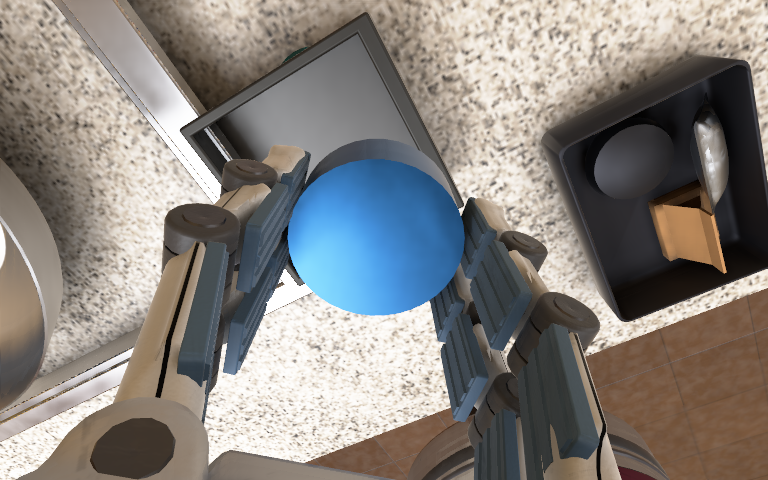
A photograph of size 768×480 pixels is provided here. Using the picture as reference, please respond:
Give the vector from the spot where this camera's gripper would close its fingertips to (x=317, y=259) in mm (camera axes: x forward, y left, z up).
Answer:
(1, 19, -1)

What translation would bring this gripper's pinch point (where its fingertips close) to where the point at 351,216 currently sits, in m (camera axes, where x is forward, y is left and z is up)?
(-0.006, 0.007, 0.013)

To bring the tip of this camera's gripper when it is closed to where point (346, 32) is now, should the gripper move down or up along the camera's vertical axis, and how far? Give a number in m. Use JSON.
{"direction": "up", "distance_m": 0.127}

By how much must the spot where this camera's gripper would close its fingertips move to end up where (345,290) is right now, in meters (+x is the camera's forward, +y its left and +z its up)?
(0.007, 0.010, -0.013)

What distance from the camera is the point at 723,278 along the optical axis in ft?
1.19

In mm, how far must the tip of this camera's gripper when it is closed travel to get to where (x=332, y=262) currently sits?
15

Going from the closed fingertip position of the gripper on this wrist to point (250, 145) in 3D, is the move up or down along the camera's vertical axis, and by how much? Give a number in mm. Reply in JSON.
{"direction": "up", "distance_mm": 77}

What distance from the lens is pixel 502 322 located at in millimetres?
110

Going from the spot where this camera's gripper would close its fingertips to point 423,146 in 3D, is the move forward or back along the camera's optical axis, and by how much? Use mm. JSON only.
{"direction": "forward", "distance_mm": 137}

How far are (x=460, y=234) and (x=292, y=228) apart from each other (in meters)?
0.06

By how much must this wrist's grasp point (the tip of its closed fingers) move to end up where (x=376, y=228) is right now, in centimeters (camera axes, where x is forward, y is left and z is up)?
(-0.4, -0.1, 0.9)

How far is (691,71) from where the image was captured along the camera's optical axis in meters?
0.30

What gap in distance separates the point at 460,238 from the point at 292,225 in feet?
0.19

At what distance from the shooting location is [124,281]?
1.348ft

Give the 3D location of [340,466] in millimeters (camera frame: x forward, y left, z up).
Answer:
(1932, 194, -1013)

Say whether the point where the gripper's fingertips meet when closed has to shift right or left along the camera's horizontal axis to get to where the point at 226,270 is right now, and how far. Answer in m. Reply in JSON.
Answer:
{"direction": "left", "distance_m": 0.028}

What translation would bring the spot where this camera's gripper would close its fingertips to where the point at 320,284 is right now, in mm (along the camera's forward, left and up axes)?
(6, 19, -11)

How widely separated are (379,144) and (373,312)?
0.200 feet

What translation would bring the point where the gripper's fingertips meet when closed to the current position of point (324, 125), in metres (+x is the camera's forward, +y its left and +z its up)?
(0.171, 0.040, 0.090)

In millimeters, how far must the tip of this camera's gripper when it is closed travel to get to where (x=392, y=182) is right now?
27
